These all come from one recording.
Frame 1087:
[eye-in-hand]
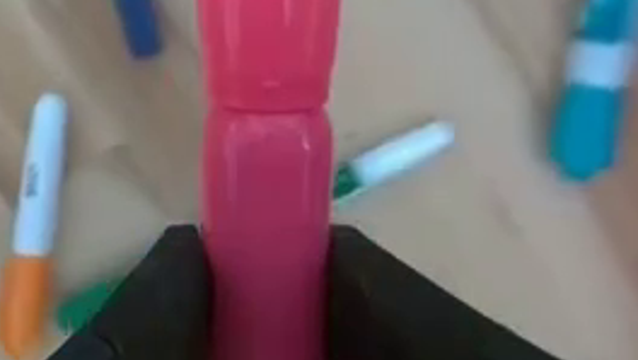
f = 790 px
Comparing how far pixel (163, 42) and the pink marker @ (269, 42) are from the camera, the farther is pixel (163, 42).
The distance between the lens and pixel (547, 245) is twenty-seven centimetres.
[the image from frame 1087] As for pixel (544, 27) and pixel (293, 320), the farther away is pixel (544, 27).
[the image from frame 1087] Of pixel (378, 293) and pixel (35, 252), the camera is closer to pixel (378, 293).
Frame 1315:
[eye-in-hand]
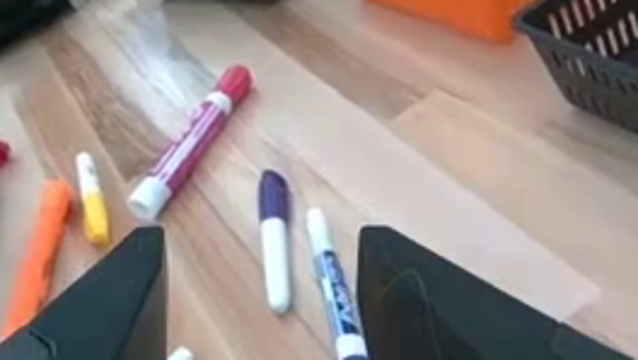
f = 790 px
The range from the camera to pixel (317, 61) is forty-nine centimetres.
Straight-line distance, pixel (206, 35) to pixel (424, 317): fifty centimetres.
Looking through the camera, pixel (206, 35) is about fifty-six centimetres away.
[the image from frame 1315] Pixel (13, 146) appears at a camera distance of fifty-four centimetres.
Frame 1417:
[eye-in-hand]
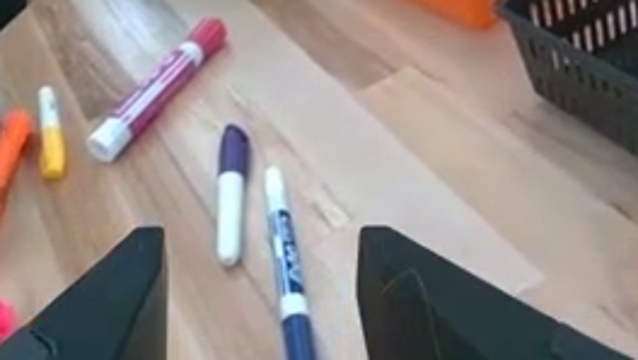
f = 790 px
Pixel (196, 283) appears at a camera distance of thirty-five centimetres.
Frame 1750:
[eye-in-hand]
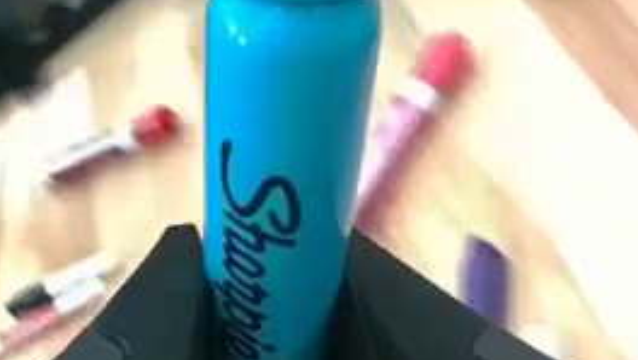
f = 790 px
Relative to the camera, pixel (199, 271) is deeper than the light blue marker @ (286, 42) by two centimetres.
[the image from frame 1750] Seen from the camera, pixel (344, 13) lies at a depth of seven centimetres.
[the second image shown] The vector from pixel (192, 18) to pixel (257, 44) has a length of eight centimetres.
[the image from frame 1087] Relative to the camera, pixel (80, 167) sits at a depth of twenty-four centimetres.
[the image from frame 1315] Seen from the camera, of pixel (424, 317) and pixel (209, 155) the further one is pixel (209, 155).
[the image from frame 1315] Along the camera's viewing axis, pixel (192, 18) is fifty-nine centimetres out.
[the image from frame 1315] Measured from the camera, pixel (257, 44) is fifty-three centimetres away.
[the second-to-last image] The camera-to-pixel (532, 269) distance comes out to thirty-three centimetres.
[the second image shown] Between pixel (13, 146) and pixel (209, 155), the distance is seventeen centimetres.
